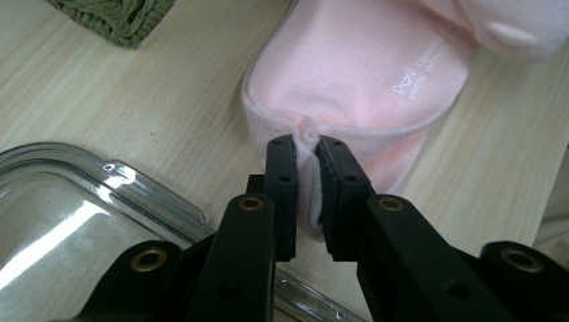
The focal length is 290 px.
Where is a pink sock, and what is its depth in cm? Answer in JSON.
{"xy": [358, 73], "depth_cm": 11.4}
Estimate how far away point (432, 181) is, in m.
0.127
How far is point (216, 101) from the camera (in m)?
0.123
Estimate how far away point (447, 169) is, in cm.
12.9
